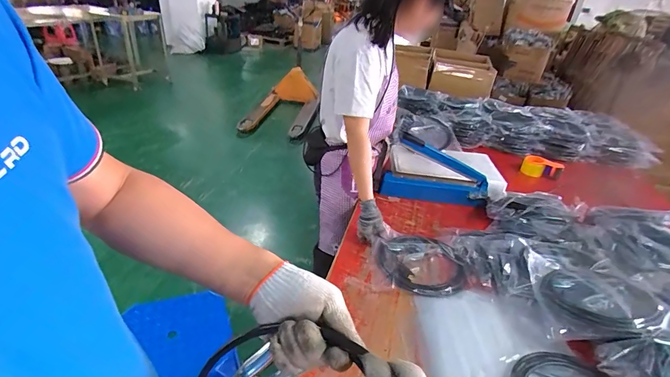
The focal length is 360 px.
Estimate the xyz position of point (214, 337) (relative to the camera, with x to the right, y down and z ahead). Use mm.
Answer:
(-368, 455, 1099)

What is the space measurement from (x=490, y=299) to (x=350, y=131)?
60.0cm

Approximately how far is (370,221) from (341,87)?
408mm

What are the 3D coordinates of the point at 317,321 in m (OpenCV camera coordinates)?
(-0.019, 0.149, 0.403)

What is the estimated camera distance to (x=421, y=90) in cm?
217.9

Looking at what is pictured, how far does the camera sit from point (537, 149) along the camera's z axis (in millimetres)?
1763

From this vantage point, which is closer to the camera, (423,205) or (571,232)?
(571,232)

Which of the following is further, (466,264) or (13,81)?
(466,264)

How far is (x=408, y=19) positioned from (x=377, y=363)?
3.912ft

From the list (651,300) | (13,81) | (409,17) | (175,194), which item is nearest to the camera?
(13,81)

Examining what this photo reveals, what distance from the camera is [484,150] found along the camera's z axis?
176.1cm

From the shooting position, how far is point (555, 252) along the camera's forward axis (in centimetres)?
101.1

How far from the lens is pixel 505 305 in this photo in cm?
90.7

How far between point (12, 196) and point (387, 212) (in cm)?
110.8

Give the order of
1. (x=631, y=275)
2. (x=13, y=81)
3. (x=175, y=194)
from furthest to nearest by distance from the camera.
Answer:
1. (x=631, y=275)
2. (x=175, y=194)
3. (x=13, y=81)

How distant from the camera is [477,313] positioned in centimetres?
89.2

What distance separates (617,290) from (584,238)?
262mm

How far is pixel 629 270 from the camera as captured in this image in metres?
0.958

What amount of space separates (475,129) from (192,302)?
1503 mm

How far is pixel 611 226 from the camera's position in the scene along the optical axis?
1094mm

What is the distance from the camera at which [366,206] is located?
107.1 centimetres

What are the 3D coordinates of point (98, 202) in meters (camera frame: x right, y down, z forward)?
(-0.269, 0.015, 0.408)

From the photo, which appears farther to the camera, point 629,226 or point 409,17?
point 409,17
